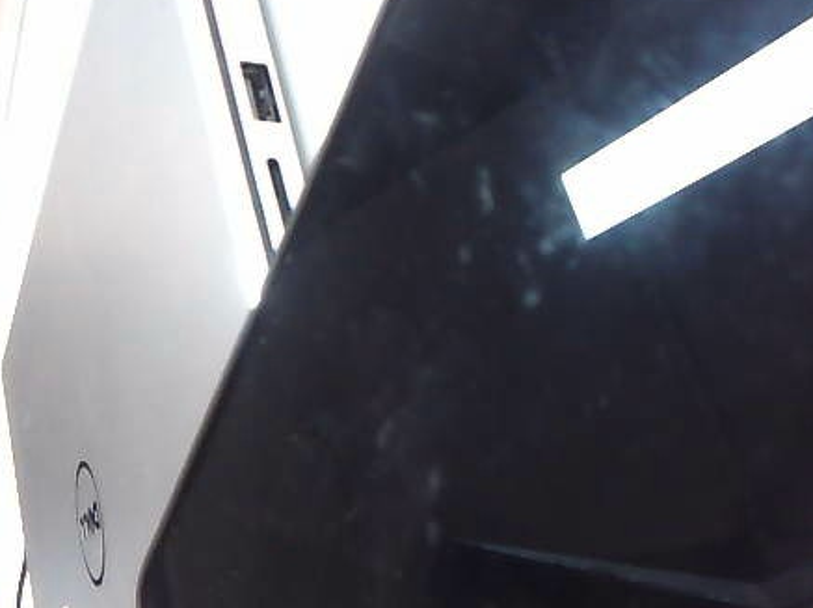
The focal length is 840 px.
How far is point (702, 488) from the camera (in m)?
0.078
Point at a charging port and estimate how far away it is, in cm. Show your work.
Location: (257, 75)
Endpoints: (253, 63), (268, 119)
Apparent size = sqrt((268 - 253)**2 + (119 - 63)**2) = 58 px
True size ~ 1.2 cm
Distance = focal length * true size / apparent size = 840 * 1.2 / 58 = 17.4 cm
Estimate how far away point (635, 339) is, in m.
0.083
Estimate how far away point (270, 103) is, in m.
0.168
